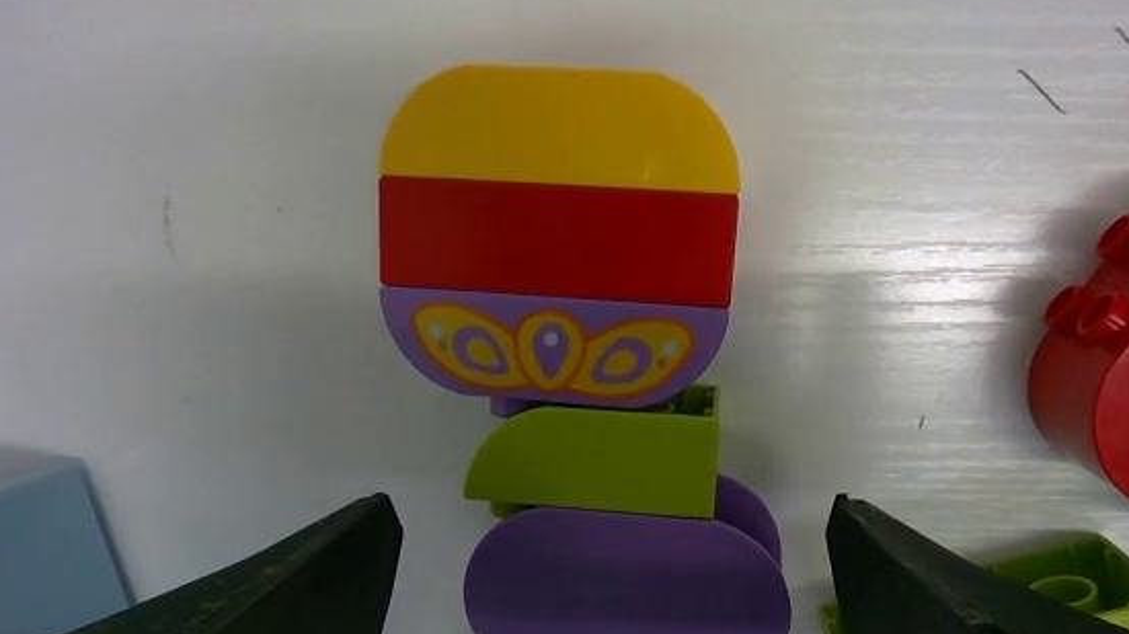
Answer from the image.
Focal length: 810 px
From the viewpoint of someone standing in front of the camera but facing away from the lens, on which side, left or right, does the lime green lego located at (645, 462) sit relative to the purple block located at (471, 349)? Format: JSON
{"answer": "right"}
Scanning the photo from the right edge inward, does the purple block located at (471, 349) show up later than the lime green lego located at (645, 462)? Format: JSON
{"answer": "yes"}
